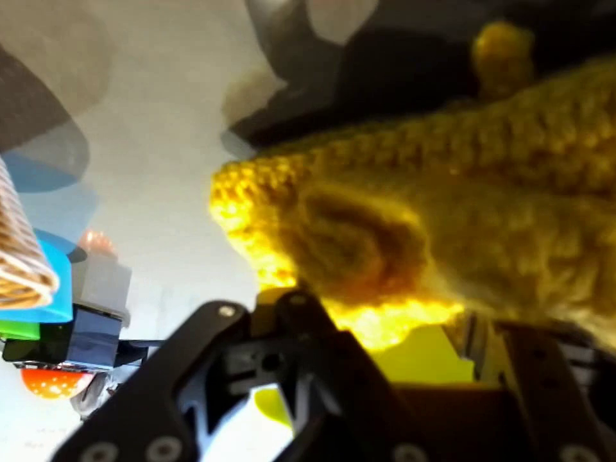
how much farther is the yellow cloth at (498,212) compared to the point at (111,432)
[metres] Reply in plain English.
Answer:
0.029 m farther.
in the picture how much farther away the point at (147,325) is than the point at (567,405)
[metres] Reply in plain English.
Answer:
0.638 m behind.
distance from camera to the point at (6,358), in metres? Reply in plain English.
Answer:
It's 0.575 m away.
